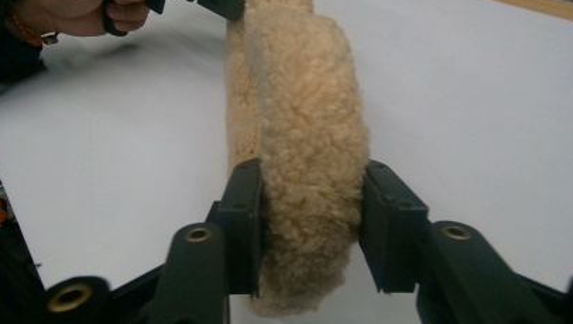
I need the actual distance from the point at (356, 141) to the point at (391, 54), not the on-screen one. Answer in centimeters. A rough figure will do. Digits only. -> 26
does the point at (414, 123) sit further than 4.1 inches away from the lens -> yes
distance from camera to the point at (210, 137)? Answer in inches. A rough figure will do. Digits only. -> 10
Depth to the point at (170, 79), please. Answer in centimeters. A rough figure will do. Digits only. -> 30
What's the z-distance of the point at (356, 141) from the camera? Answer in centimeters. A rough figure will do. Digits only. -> 9
